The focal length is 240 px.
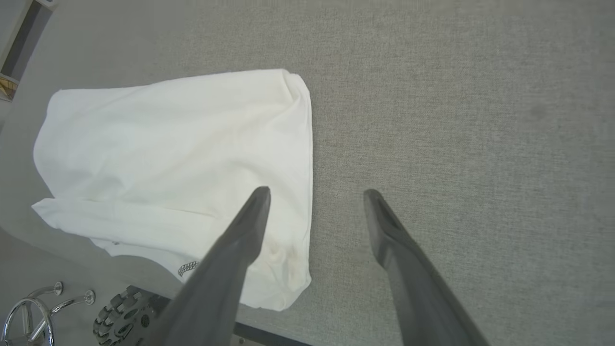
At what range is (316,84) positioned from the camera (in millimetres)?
205

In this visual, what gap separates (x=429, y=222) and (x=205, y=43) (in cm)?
27.6

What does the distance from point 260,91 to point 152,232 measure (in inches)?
6.09

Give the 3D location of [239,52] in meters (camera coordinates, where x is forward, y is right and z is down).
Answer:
(0.233, -0.068, -0.120)

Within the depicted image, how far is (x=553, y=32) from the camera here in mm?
161

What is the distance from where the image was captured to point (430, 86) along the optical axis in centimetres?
17.7

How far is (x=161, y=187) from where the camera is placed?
210 millimetres

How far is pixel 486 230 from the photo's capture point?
0.156 meters

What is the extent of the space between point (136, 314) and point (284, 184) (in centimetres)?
53.9

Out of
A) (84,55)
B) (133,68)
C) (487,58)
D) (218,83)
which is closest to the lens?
(487,58)

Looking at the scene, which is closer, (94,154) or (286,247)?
(286,247)

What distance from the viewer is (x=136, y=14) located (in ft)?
1.014

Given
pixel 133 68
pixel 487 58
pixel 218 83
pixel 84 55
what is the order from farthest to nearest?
pixel 84 55
pixel 133 68
pixel 218 83
pixel 487 58

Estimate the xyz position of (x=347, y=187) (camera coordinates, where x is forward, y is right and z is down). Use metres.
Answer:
(0.186, 0.030, 0.012)

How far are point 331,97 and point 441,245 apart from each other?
140 millimetres

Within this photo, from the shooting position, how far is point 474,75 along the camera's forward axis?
0.558ft

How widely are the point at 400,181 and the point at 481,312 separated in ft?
0.326

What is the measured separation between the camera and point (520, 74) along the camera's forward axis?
0.162m

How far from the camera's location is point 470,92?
6.65 inches

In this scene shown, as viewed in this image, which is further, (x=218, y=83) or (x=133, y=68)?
(x=133, y=68)

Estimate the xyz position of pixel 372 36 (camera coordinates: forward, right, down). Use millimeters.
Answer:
(198, 54, -116)

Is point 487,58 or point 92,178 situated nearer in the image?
point 487,58

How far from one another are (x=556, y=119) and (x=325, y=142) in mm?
158
